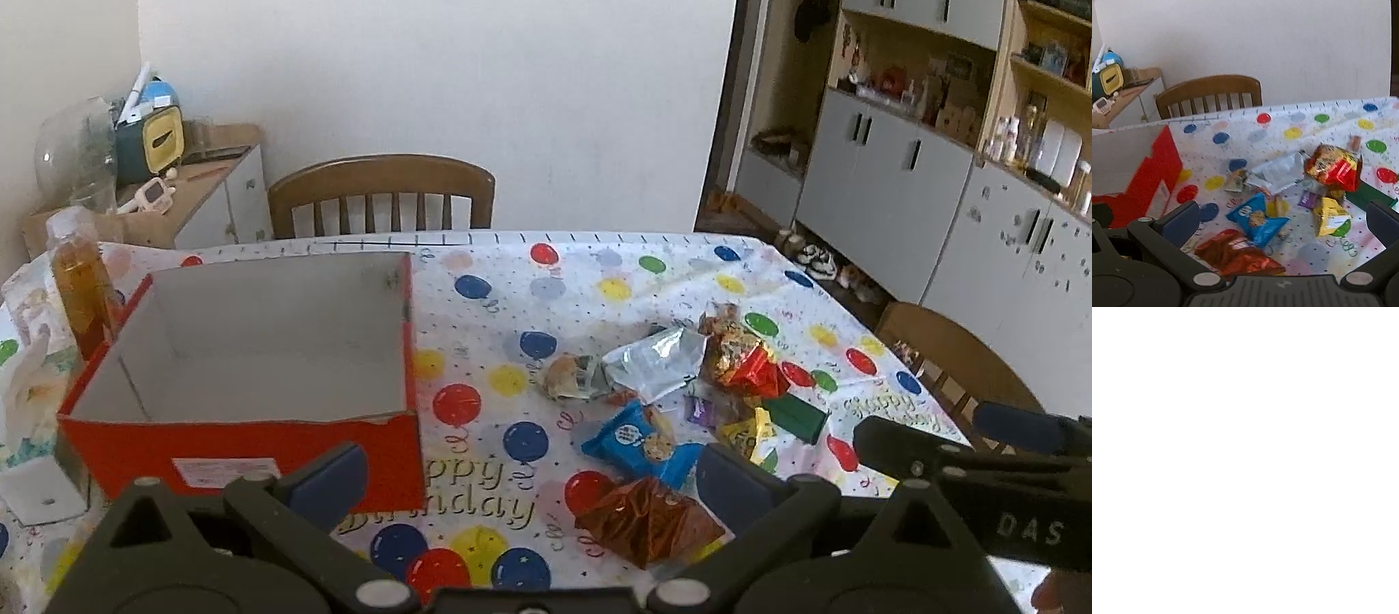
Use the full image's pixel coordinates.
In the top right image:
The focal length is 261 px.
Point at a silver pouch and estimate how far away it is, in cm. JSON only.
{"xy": [1278, 171], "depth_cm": 43.4}
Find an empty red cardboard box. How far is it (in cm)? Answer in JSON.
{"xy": [1154, 183], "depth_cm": 40.1}
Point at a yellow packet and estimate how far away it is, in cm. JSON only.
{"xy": [1330, 216], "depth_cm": 34.1}
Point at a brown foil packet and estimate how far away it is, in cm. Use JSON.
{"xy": [1234, 256], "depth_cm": 28.0}
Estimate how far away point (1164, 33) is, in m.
1.18
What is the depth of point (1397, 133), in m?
0.56
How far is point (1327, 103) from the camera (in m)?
0.73
